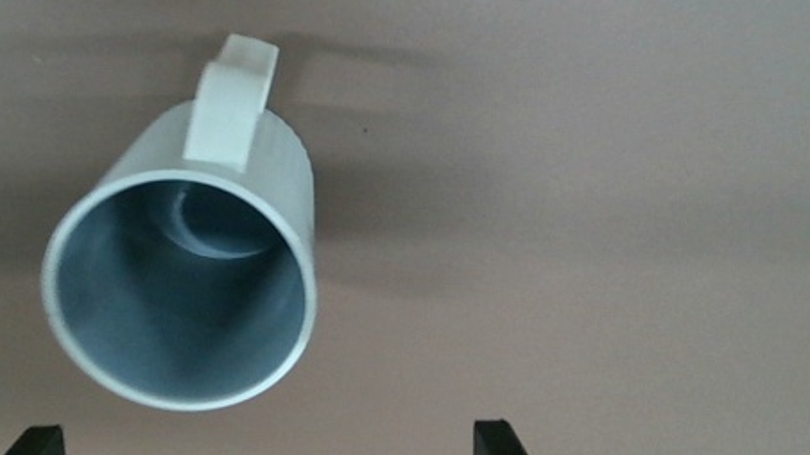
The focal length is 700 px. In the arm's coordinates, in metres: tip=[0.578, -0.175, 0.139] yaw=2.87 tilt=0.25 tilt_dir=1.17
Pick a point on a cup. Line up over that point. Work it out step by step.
Cup: at (180, 292)
Going straight down, the gripper lands at: (288, 296)
Error right in the picture ≈ -0.046 m
Error up in the picture ≈ -0.025 m
Picture right, in the arm's axes = (cos(yaw), sin(yaw)) = (cos(2.87), sin(2.87)) = (-0.963, 0.268)
Picture up, in the arm's axes = (-sin(yaw), cos(yaw)) = (-0.268, -0.963)
Move = error right × picture right + error up × picture up = -0.046 × (-0.963, 0.268) + (-0.025) × (-0.268, -0.963) = (0.051, 0.012) m
Target = tip + move = (0.578, -0.175) + (0.051, 0.012) = (0.629, -0.163) m
Length of the move = √(0.051² + 0.012²) = 0.052 m
Lined up before moving (within 0.02 m)? 0.052 ≥ 0.02, so no
